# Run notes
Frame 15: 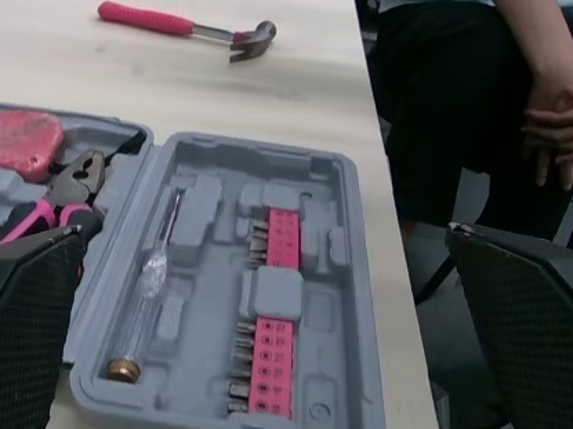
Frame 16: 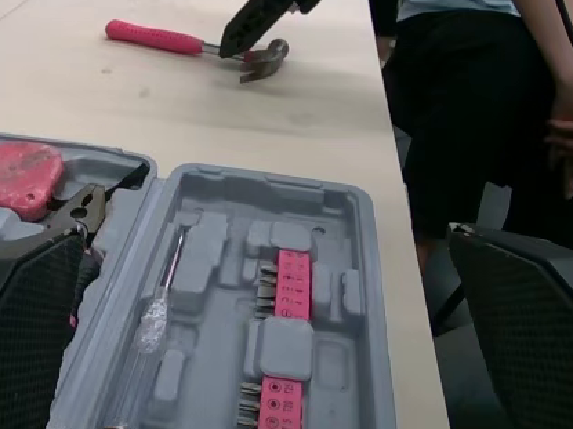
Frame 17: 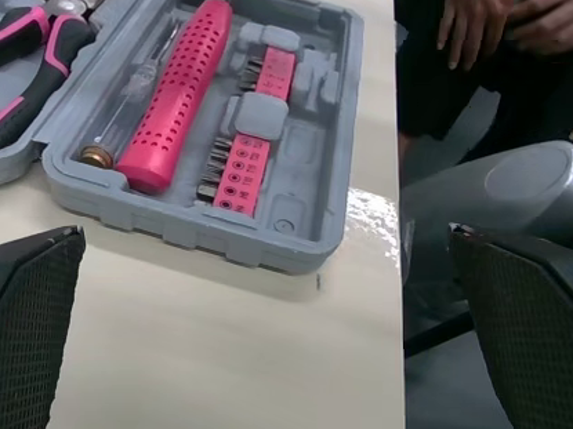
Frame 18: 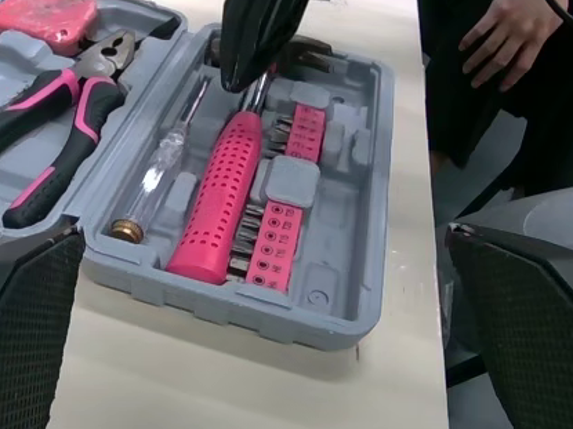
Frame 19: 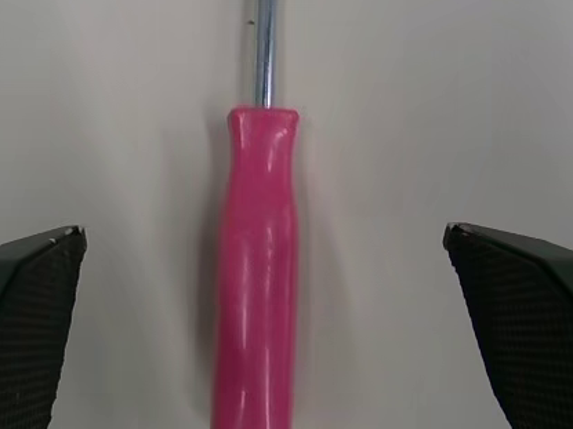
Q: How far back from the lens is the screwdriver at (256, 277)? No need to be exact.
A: around 14cm
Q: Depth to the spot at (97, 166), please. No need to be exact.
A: around 15cm
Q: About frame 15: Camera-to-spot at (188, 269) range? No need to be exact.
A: around 27cm
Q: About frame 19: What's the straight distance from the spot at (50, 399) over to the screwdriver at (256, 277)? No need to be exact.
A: around 6cm
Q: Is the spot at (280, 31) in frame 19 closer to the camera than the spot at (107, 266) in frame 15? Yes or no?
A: yes
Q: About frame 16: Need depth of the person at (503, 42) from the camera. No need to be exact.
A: around 88cm
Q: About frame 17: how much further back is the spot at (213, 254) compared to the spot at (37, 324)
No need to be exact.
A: around 14cm
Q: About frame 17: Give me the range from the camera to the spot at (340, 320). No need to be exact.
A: around 21cm
